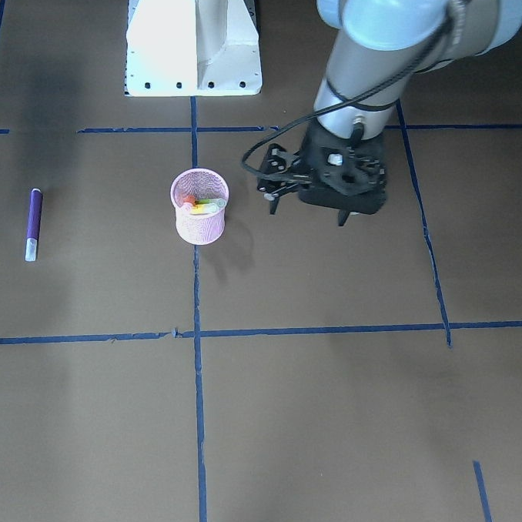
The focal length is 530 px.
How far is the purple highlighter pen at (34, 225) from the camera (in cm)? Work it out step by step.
True size ≈ 13.0 cm
Edges: (29, 261), (39, 189)
Apparent size = √((39 − 29)² + (261 − 189)²) = 73 px
Distance = focal length × true size / apparent size = 530 × 13.0 / 73 = 94.4 cm
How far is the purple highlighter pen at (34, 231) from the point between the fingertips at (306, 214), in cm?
46.2
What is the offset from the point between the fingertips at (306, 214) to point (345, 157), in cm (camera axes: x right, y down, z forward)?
2.1, -4.4, -14.6
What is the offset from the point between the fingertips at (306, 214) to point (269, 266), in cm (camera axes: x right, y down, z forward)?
-3.5, 6.8, 18.6
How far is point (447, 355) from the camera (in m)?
0.84
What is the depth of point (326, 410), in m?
0.79
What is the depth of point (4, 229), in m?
0.89
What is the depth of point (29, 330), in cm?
82.4
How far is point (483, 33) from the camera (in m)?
0.49
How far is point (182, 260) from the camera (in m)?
0.88
